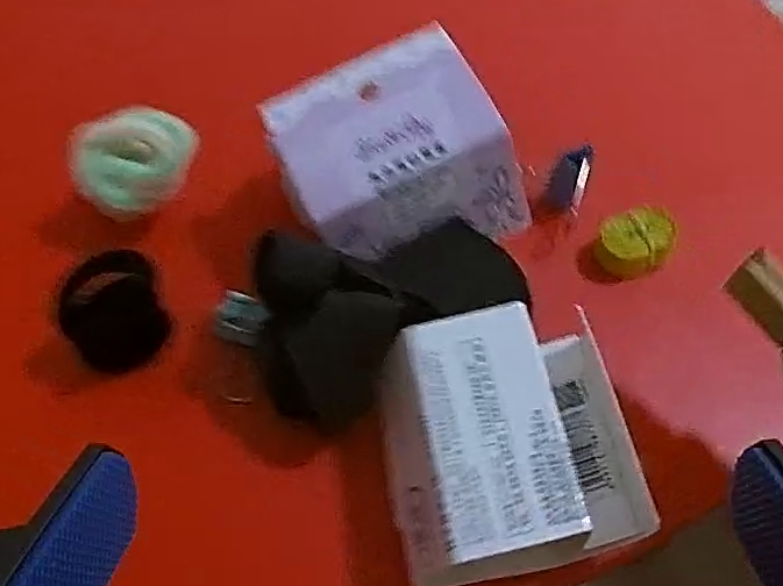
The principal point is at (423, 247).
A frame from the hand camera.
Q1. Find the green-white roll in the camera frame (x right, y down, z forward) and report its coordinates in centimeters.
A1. (-9.9, -3.1, 22.0)

